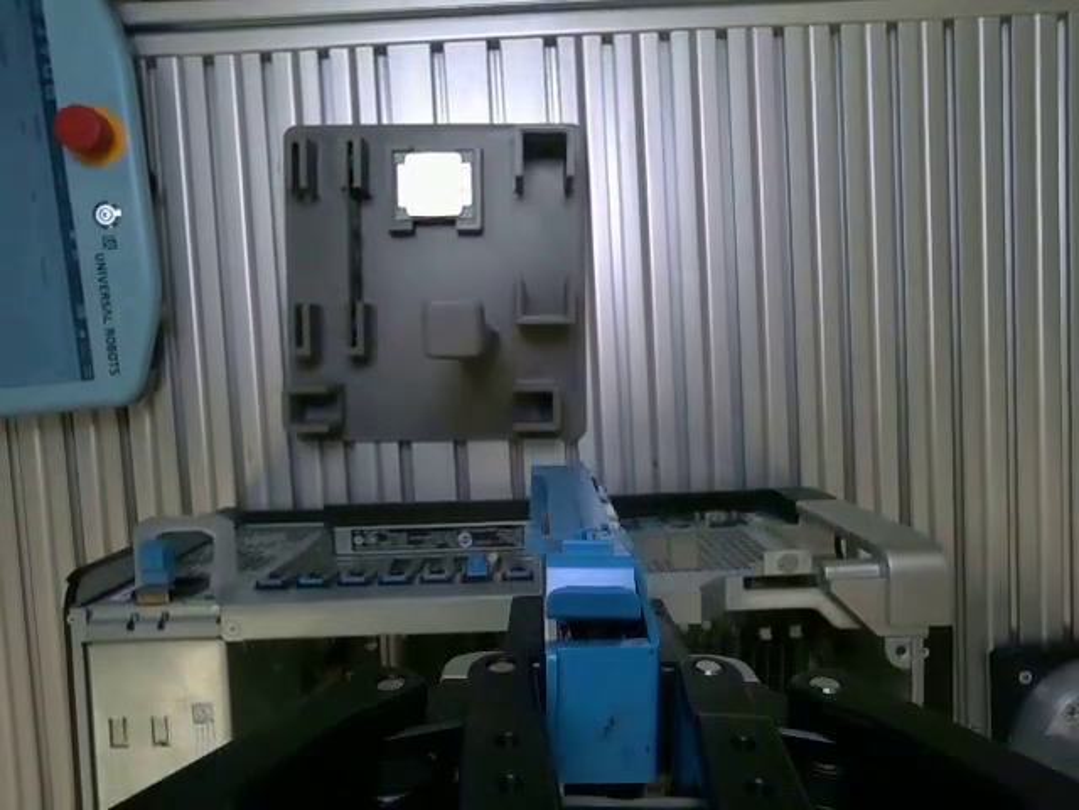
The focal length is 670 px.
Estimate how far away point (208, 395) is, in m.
0.46
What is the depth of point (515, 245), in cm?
45.6
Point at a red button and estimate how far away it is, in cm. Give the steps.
Pixel: (85, 130)
Edge pixels: (70, 150), (96, 112)
Size in pixels = sqrt((96 - 70)^2 + (150 - 112)^2) = 46 px
True size: about 2.8 cm
Depth = focal length * true size / size in pixels = 670 * 2.8 / 46 = 40.8 cm
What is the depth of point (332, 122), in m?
0.46
